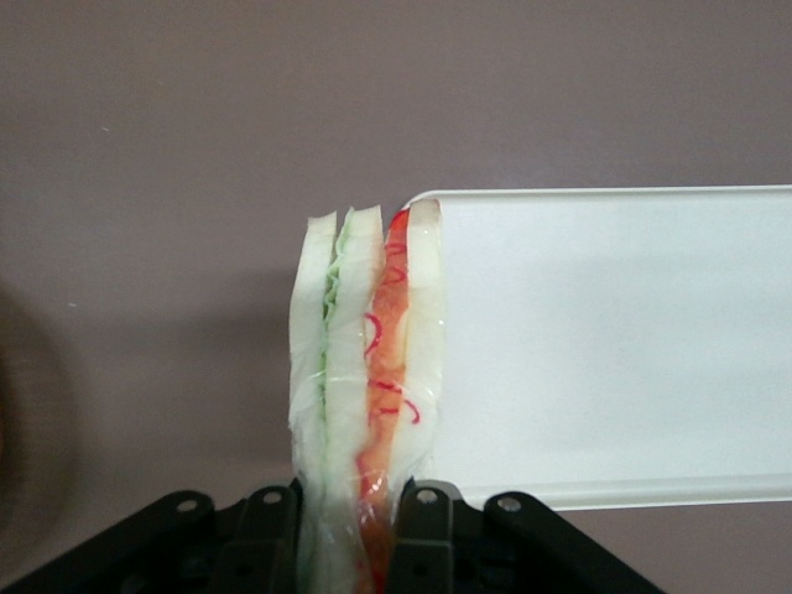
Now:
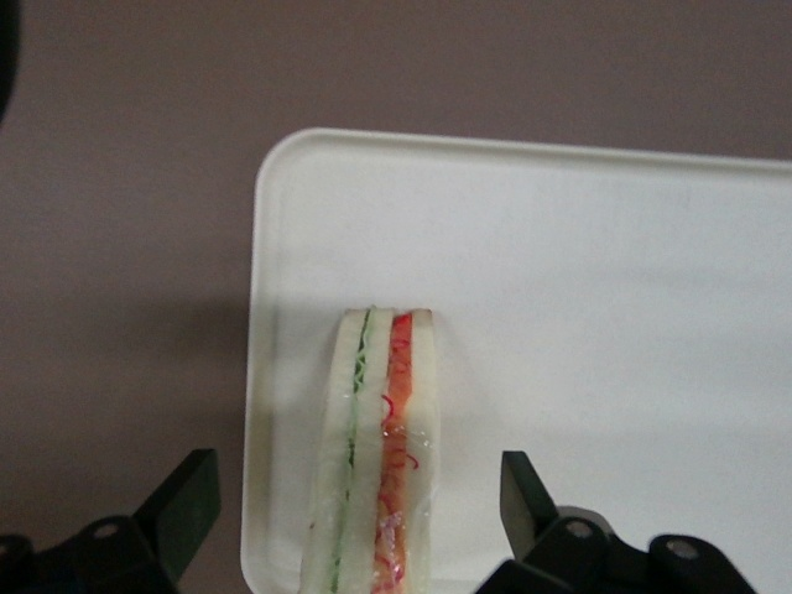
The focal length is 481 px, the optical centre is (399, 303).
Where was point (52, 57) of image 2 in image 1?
[242, 151]
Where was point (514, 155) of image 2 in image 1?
[559, 192]
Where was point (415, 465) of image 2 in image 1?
moved
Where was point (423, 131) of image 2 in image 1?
[498, 181]
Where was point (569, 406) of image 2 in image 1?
[608, 357]
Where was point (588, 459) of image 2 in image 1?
[623, 391]
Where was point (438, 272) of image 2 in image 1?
[514, 275]
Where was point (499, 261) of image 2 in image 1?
[554, 264]
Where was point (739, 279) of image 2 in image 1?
[713, 261]
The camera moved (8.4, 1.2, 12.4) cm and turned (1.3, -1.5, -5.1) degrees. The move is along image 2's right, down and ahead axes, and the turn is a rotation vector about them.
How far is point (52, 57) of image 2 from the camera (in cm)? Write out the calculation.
In image 1: (242, 151)
Lens distortion: small
With the camera's turn undone = (242, 151) rotated by (-1.3, 1.5, 5.1) degrees = (270, 151)
Shift in x = 270 - 52 = 218 px
Pixels from centre = 270 - 399 = -129 px
Depth = (focal length × move right - pixels from centre × move ahead) / shift = (481 × 8.4 - (-129) × 12.4) / 218 = (4040.4 - (-1599.6)) / 218 = 5640 / 218 = 25.9 cm
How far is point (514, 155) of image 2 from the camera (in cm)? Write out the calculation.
In image 1: (559, 192)
Lens distortion: small
With the camera's turn undone = (559, 192) rotated by (-1.3, 1.5, 5.1) degrees = (581, 218)
Shift in x = 581 - 514 = 67 px
Pixels from centre = 581 - 399 = 182 px
Depth = (focal length × move right - pixels from centre × move ahead) / shift = (481 × 8.4 - 182 × 12.4) / 67 = (4040.4 - 2256.8) / 67 = 1783.6 / 67 = 26.6 cm
